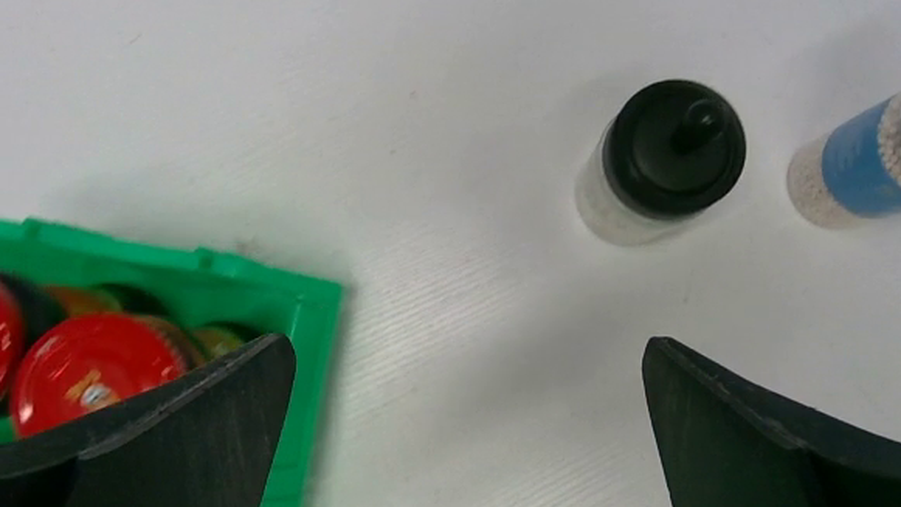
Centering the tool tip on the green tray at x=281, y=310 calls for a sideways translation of 12 cm to the left.
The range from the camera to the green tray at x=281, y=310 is 36 cm.
